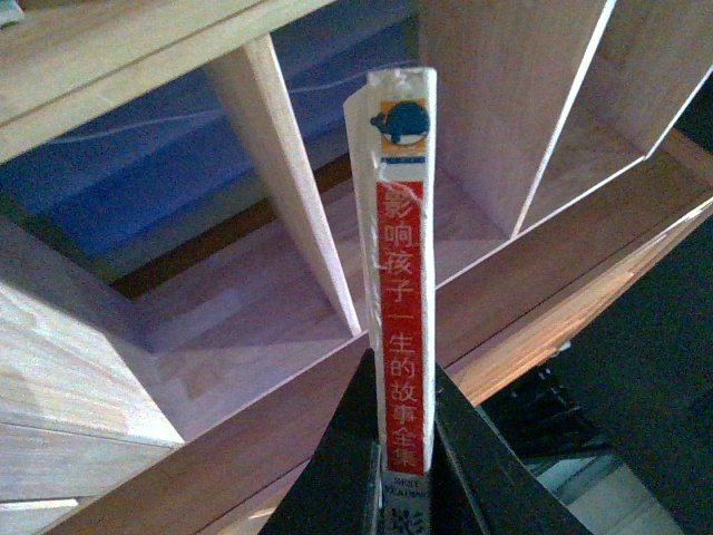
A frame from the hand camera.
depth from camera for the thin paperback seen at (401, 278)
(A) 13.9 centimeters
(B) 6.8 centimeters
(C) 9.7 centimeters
B
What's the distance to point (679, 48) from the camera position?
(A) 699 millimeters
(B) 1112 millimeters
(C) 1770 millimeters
A
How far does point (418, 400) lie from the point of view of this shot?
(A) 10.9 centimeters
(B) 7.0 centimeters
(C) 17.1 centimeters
B
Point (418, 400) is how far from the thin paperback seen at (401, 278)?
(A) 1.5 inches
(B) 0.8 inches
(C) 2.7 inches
B
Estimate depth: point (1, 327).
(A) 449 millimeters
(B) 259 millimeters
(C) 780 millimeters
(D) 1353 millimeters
A
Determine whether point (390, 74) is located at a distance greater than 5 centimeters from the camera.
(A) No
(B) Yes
B
